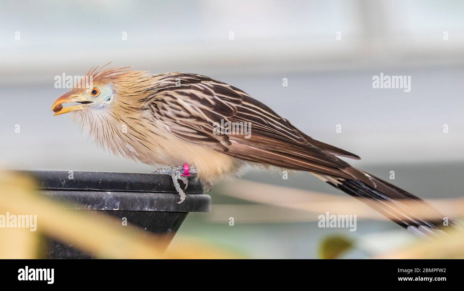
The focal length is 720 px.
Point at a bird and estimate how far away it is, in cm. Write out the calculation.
Pixel: (205, 145)
Opposite edges: (71, 89), (455, 222)
Span in pixels = sqrt((455 - 71)**2 + (222 - 89)**2) = 406 px
Physical span ~ 33.0 cm
Depth = focal length * physical span / span in pixels = 720 * 33.0 / 406 = 58.5 cm
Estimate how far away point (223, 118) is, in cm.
59.1
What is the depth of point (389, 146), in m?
0.862
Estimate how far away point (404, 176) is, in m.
0.853
